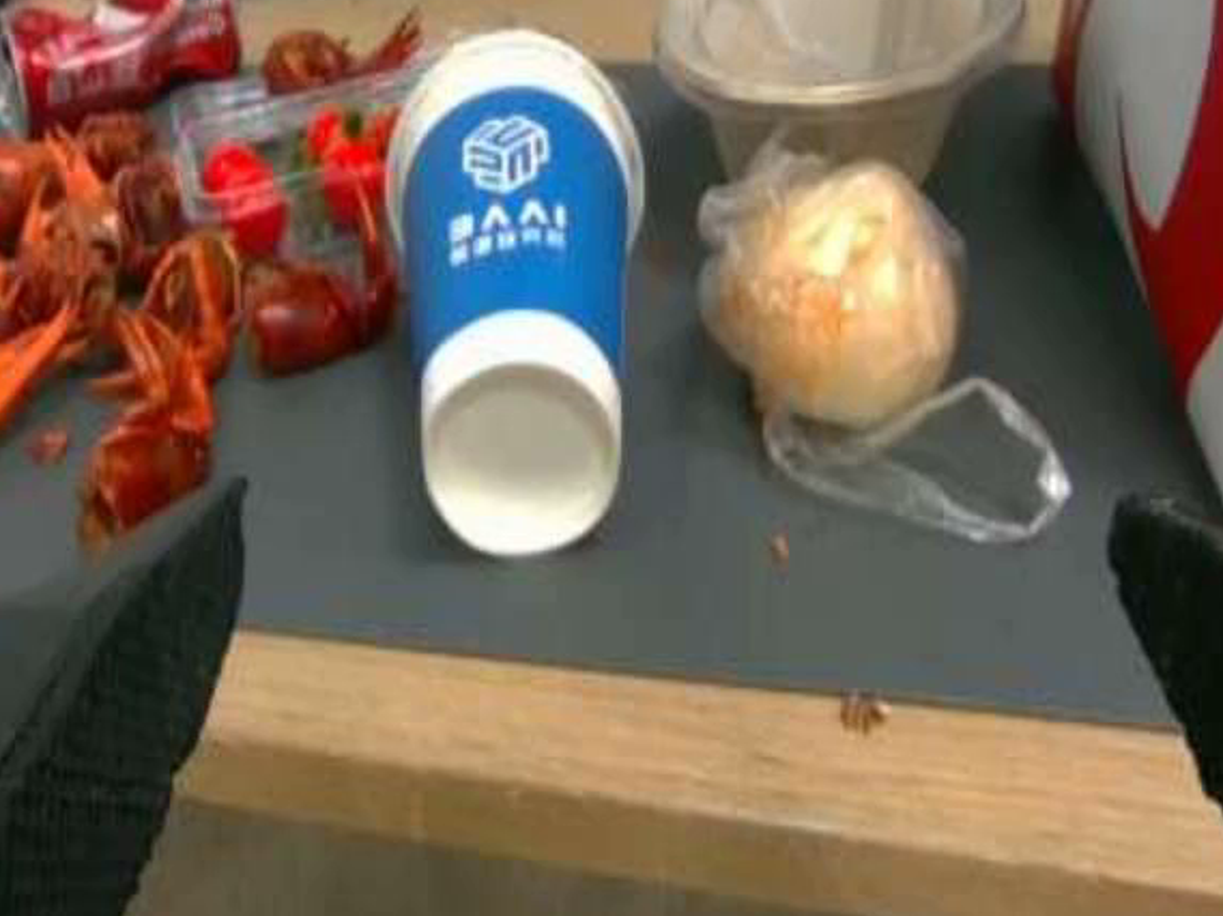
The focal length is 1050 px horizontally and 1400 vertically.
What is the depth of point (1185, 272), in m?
0.320
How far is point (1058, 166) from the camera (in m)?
0.471
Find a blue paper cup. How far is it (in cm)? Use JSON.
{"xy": [514, 149], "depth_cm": 32.2}
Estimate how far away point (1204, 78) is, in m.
0.309
